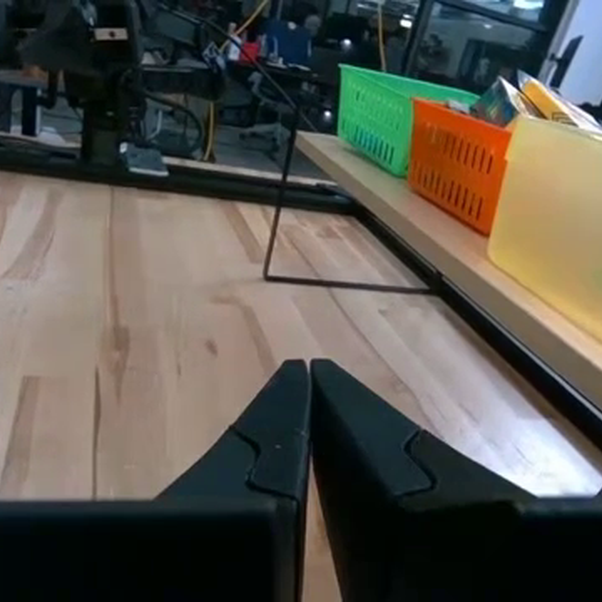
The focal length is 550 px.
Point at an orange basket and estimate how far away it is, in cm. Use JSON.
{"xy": [459, 144], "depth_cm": 31.5}
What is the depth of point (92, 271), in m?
0.482
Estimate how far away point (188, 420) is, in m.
0.337
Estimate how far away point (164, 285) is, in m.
0.489
